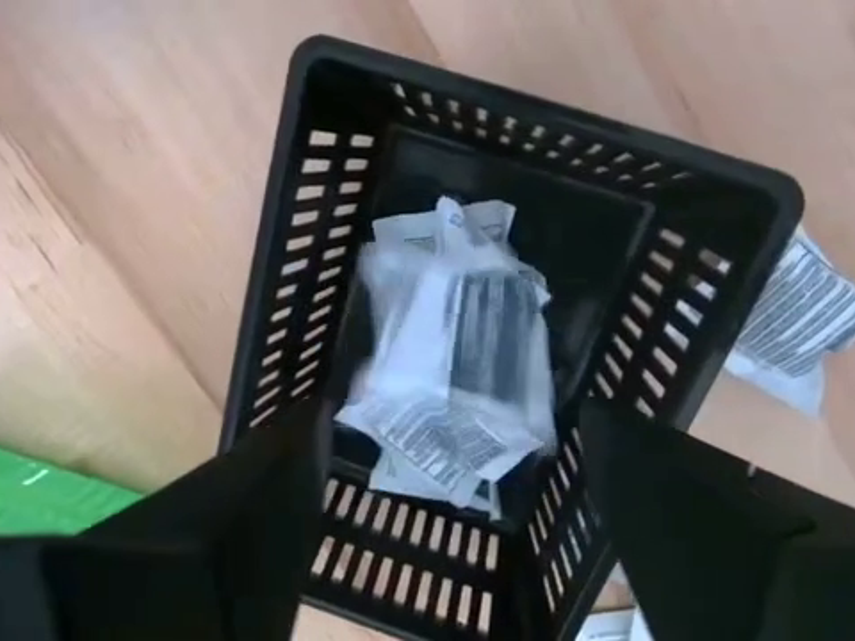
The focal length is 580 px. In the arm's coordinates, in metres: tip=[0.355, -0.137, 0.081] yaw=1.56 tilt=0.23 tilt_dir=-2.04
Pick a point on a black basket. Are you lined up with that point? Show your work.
Black basket: at (503, 339)
Where the gripper would land: (488, 337)
Offset right in the image ≈ 0.004 m
Offset up in the image ≈ -0.001 m
Image right, in the arm's axes = (cos(yaw), sin(yaw)) = (cos(1.56), sin(1.56)) = (0.011, 1.000)
Image up, in the arm's axes = (-sin(yaw), cos(yaw)) = (-1.000, 0.011)
Move = offset right * image right + offset up * image up = 0.004 * (0.011, 1.000) + (-0.001) * (-1.000, 0.011) = (0.001, 0.004) m
Goal = tip + move = (0.355, -0.137) + (0.001, 0.004) = (0.356, -0.133) m
Distance to move = sqrt(0.001^2 + 0.004^2) = 0.004 m
Lined up (within 0.02 m)? 0.004 < 0.02, so yes
